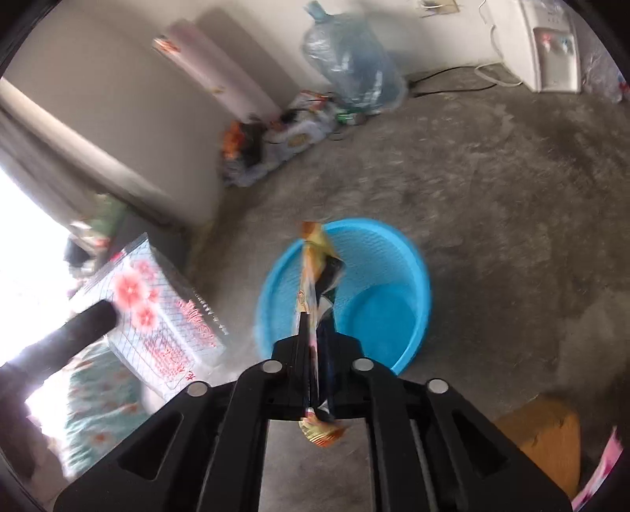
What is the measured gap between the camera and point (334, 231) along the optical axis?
36.7 cm

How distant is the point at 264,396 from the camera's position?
6.8 cm

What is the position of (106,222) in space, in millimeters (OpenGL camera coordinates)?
(-968, 177, -820)

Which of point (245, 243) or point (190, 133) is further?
point (190, 133)

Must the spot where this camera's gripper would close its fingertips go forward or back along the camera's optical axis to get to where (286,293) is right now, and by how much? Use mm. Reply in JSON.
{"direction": "forward", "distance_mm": 274}

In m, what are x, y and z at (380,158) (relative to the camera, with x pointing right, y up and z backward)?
(0.203, 0.305, -0.667)

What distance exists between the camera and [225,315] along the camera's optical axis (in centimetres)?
77.7

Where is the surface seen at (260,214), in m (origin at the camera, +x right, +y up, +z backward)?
(-0.197, 0.173, -0.890)

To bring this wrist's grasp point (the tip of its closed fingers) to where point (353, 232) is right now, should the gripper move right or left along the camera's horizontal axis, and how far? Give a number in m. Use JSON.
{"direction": "right", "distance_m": 0.059}

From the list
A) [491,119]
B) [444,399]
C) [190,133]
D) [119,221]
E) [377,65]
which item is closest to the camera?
[444,399]

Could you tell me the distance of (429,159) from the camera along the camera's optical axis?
567 millimetres

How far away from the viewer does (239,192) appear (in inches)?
41.85

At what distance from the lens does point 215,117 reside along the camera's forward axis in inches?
44.12

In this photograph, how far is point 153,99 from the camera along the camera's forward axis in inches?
31.77

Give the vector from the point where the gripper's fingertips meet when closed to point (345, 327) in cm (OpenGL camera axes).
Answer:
(7.1, -11.1, -38.5)

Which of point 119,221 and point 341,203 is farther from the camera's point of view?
point 119,221

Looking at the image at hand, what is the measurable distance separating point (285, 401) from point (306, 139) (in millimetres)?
956

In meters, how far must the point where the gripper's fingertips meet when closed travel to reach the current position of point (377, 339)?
0.384

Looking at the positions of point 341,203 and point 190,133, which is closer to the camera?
point 341,203

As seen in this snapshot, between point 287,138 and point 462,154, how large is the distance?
641mm

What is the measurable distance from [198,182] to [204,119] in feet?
1.259

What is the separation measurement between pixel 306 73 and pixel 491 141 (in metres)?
0.835

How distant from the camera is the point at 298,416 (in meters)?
0.069

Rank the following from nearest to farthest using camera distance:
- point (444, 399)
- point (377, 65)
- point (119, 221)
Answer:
point (444, 399) → point (377, 65) → point (119, 221)

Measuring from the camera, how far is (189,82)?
952 mm

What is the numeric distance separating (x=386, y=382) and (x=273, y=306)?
1.079 feet

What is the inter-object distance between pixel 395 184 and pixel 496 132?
369mm
